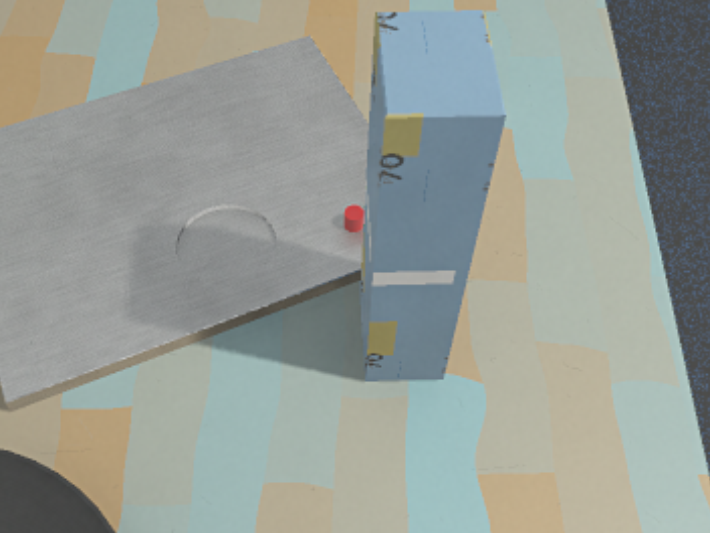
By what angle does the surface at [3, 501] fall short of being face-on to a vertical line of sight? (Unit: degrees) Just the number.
23

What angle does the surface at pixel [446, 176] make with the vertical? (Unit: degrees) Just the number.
0

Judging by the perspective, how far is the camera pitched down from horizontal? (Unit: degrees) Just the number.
54

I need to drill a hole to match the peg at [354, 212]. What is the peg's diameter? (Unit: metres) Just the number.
0.010

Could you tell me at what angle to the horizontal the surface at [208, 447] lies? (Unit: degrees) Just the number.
0

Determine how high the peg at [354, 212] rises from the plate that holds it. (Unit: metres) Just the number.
0.010

